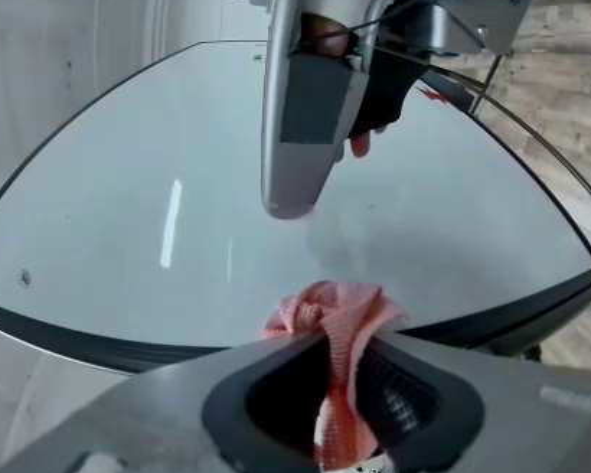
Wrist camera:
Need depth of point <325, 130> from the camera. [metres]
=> 0.069 m or so.
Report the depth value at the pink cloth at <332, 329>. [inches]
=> Around 3.8 in.
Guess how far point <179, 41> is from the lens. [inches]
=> Maybe 73.0 in.
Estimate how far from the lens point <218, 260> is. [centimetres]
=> Estimated at 15.0 cm.
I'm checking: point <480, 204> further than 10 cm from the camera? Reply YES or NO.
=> YES
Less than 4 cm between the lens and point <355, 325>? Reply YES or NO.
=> NO
